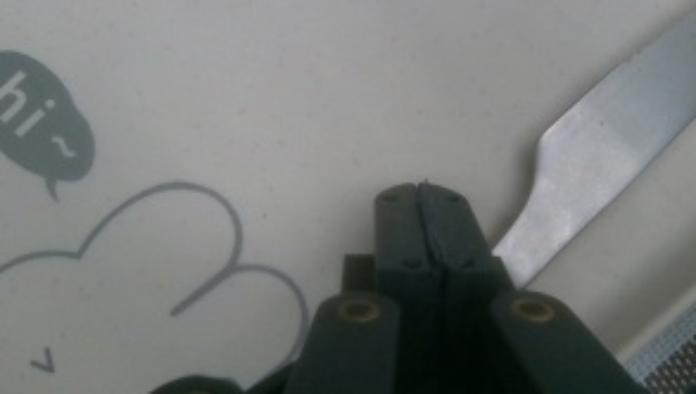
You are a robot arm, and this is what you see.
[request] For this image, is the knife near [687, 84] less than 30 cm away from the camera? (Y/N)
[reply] Y
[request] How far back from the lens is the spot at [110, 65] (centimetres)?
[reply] ~11.5 cm
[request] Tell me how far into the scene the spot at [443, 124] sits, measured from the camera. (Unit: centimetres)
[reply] ~11.6 cm
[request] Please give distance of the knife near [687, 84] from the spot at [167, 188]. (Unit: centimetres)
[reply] ~12.0 cm
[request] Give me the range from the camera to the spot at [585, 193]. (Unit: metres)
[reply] ~0.113 m
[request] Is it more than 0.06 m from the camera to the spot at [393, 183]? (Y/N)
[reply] Y
